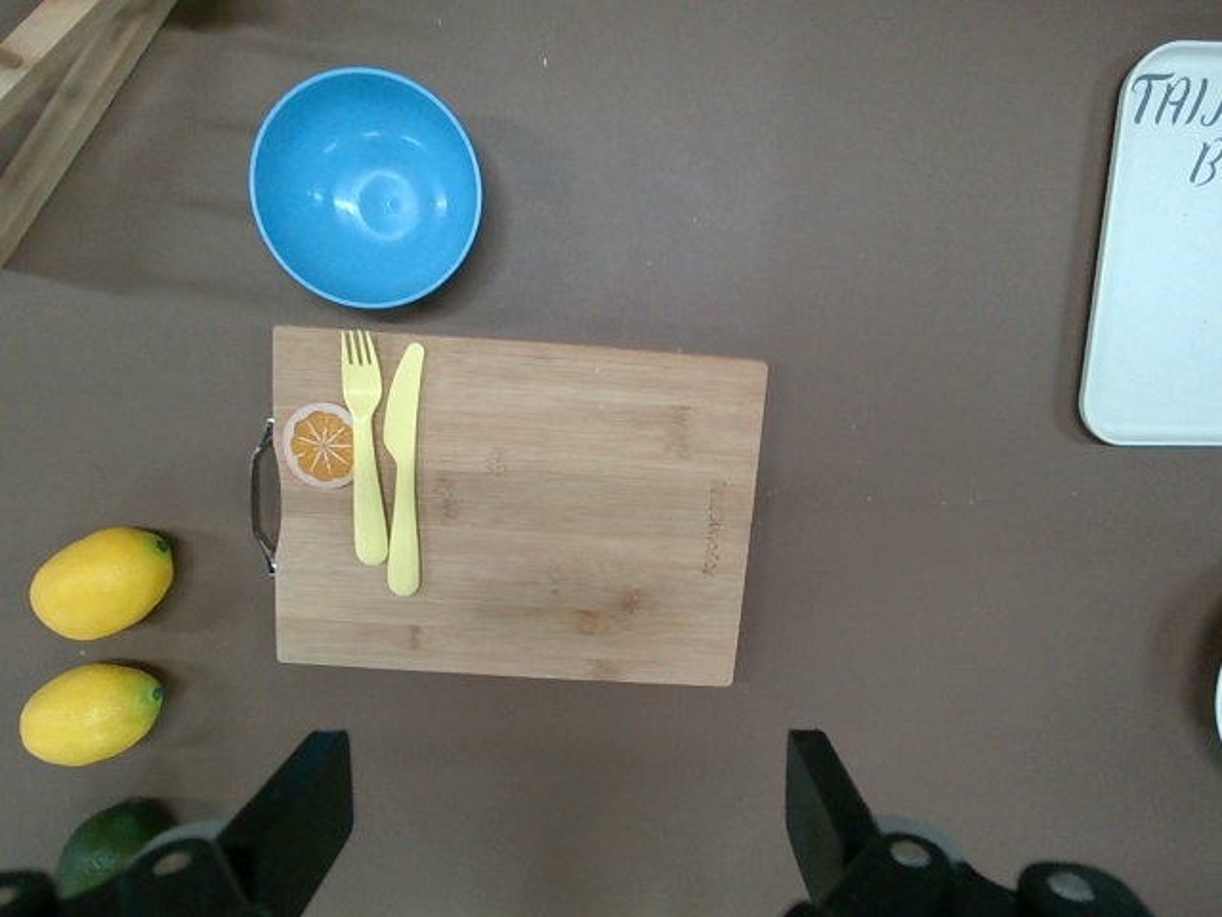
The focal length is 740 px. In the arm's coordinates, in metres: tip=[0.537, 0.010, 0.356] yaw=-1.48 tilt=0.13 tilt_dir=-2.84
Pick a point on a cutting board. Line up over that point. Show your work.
Cutting board: at (587, 472)
Going straight down, the gripper lands at: (586, 447)
Gap right in the picture: about -0.001 m
Gap up in the picture: about -0.018 m
Picture right, in the arm's axes = (cos(yaw), sin(yaw)) = (cos(-1.48), sin(-1.48)) = (0.091, -0.996)
Picture up, in the arm's axes = (-sin(yaw), cos(yaw)) = (0.996, 0.091)
Move = gap right * picture right + gap up * picture up = -0.001 * (0.091, -0.996) + (-0.018) * (0.996, 0.091) = (-0.018, -0.001) m
New position = tip + move = (0.537, 0.010) + (-0.018, -0.001) = (0.519, 0.009) m
Distance to move = sqrt((-0.018)^2 + (-0.001)^2) = 0.018 m
Lined up before the move (within 0.02 m)? 0.018 < 0.02, so yes
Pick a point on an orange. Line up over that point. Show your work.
Orange: at (319, 428)
Going straight down, the gripper lands at: (586, 447)
Gap right in the picture: about -0.176 m
Gap up in the picture: about 0.018 m
Picture right, in the arm's axes = (cos(yaw), sin(yaw)) = (cos(-1.48), sin(-1.48)) = (0.091, -0.996)
Picture up, in the arm's axes = (-sin(yaw), cos(yaw)) = (0.996, 0.091)
Move = gap right * picture right + gap up * picture up = -0.176 * (0.091, -0.996) + 0.018 * (0.996, 0.091) = (0.002, 0.177) m
New position = tip + move = (0.537, 0.010) + (0.002, 0.177) = (0.539, 0.187) m
Distance to move = sqrt(0.002^2 + 0.177^2) = 0.177 m
Lined up before the move (within 0.02 m)? 0.177 >= 0.02, so no
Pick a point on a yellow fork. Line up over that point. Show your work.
Yellow fork: at (363, 373)
Going straight down, the gripper lands at: (586, 447)
Gap right in the picture: about -0.145 m
Gap up in the picture: about 0.053 m
Picture right, in the arm's axes = (cos(yaw), sin(yaw)) = (cos(-1.48), sin(-1.48)) = (0.091, -0.996)
Picture up, in the arm's axes = (-sin(yaw), cos(yaw)) = (0.996, 0.091)
Move = gap right * picture right + gap up * picture up = -0.145 * (0.091, -0.996) + 0.053 * (0.996, 0.091) = (0.040, 0.149) m
New position = tip + move = (0.537, 0.010) + (0.040, 0.149) = (0.577, 0.159) m
Distance to move = sqrt(0.040^2 + 0.149^2) = 0.154 m
Lined up before the move (within 0.02 m)? 0.154 >= 0.02, so no
